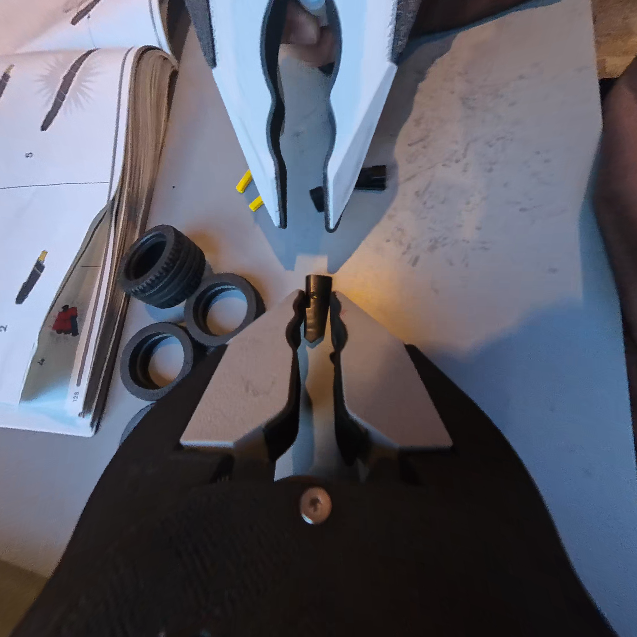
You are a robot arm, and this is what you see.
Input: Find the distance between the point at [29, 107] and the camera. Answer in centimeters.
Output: 17.5 cm
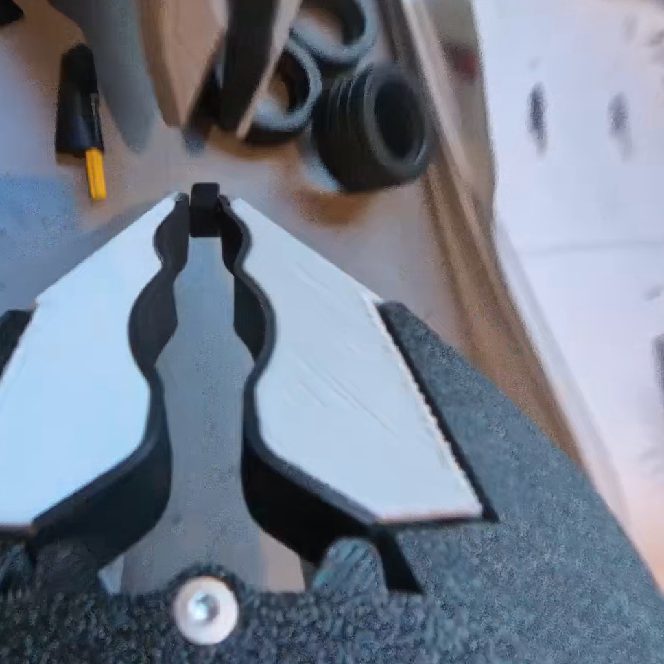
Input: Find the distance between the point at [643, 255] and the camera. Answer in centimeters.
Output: 24.7 cm
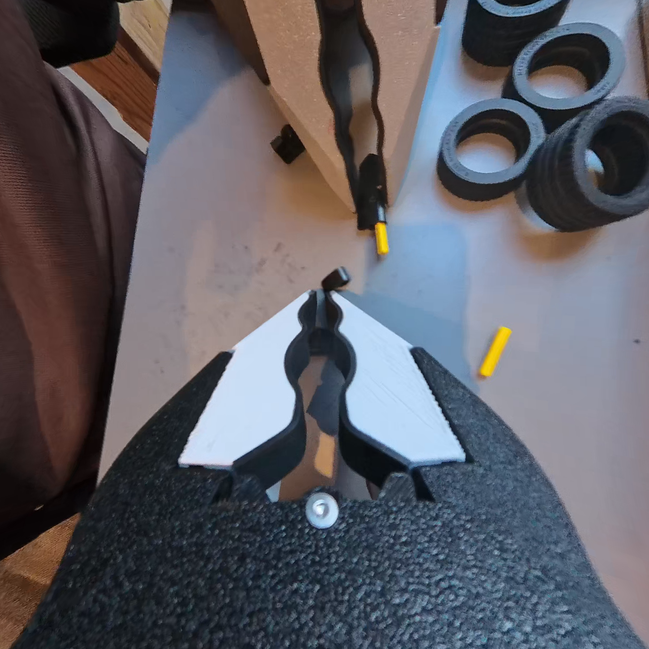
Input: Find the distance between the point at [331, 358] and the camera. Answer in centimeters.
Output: 15.0 cm
